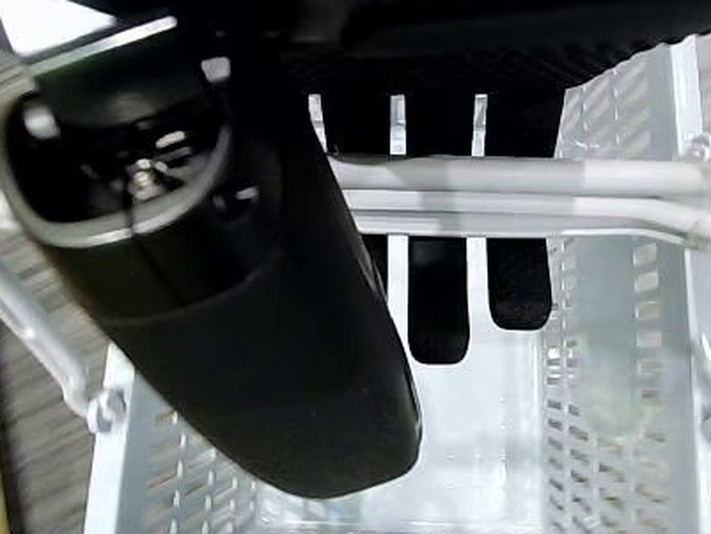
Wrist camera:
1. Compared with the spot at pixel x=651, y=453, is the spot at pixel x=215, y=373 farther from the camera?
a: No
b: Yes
a: No
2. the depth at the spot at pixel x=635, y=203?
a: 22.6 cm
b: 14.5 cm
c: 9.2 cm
c: 9.2 cm
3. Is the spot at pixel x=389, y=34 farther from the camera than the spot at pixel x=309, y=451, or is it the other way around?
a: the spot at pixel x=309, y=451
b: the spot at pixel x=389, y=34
a: the spot at pixel x=309, y=451
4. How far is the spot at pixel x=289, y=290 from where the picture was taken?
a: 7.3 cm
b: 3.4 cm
a: 7.3 cm
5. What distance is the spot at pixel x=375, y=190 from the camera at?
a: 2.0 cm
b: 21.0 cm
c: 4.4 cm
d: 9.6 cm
d: 9.6 cm
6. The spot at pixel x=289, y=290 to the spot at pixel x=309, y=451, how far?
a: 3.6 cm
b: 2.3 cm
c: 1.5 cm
a: 3.6 cm
